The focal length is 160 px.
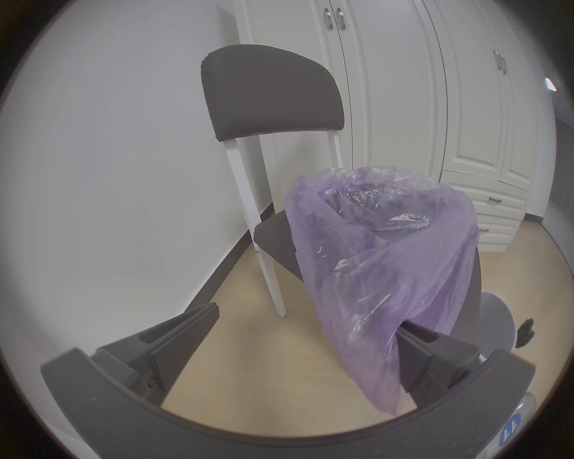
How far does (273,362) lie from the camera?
1.380 feet

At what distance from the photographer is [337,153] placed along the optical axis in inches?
17.52

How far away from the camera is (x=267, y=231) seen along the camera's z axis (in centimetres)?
28.8

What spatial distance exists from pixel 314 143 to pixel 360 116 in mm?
210

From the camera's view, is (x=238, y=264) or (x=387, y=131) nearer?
(x=387, y=131)

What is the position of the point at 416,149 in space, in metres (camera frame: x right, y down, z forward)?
(0.517, -0.319, 0.454)

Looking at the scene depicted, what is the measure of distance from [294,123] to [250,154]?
72.3 centimetres

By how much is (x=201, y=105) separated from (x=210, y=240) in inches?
24.78

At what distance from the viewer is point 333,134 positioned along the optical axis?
41.7 centimetres

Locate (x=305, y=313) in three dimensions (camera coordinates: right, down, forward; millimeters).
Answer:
(74, 327, 559)

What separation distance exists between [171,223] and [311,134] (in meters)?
0.640

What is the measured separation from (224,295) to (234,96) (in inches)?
29.48

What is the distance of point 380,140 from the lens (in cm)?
49.1

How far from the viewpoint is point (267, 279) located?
431 mm

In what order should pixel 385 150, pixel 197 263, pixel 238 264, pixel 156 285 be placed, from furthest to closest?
1. pixel 238 264
2. pixel 197 263
3. pixel 385 150
4. pixel 156 285

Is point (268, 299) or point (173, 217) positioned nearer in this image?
point (173, 217)

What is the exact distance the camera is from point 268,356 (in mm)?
437

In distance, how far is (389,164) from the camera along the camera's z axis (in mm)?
531

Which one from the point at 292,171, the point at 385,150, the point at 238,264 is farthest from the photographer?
the point at 238,264

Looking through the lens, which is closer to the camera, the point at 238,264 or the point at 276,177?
the point at 276,177

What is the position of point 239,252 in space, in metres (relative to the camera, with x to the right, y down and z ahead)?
(-0.274, 0.130, 0.880)

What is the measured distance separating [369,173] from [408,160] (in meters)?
0.414

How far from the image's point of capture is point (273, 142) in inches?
24.79
